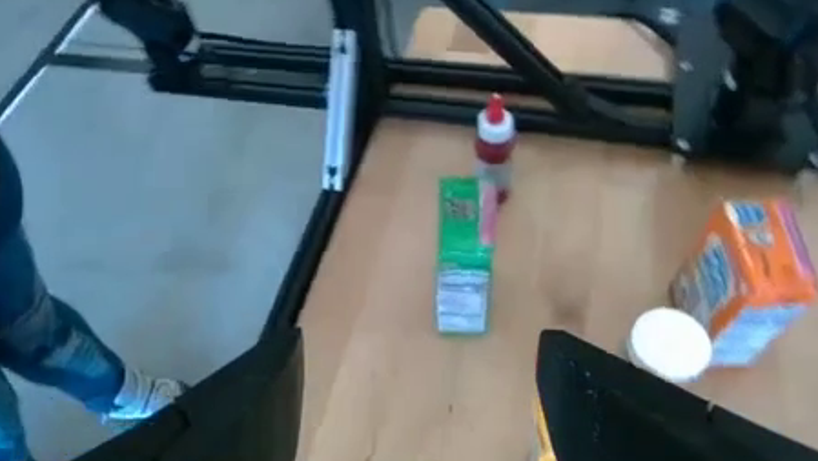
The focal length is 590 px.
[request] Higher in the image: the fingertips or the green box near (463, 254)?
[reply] In the image, the green box near (463, 254) appears higher than the fingertips.
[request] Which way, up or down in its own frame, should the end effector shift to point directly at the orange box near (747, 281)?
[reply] For pointing at the orange box near (747, 281), the required vertical shift in the gripper frame is down.
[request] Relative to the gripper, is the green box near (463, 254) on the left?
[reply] No
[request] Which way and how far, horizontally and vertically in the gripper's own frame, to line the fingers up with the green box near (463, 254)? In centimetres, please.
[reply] The sideways and vertical offset from the gripper's axis to the green box near (463, 254) is 5 cm to the right and 8 cm down.
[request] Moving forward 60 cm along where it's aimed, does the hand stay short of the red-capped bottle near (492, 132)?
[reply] No
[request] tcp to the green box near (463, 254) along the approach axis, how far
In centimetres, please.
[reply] 27 cm more.
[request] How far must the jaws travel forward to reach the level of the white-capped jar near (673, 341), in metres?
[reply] Roughly 0.22 m.
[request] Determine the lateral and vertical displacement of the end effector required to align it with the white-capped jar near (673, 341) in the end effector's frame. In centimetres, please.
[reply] It's 17 cm to the right and 12 cm down.
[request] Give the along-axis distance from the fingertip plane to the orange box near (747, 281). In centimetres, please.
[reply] Approximately 23 cm.
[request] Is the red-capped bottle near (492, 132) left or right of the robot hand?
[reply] Right, that's it.
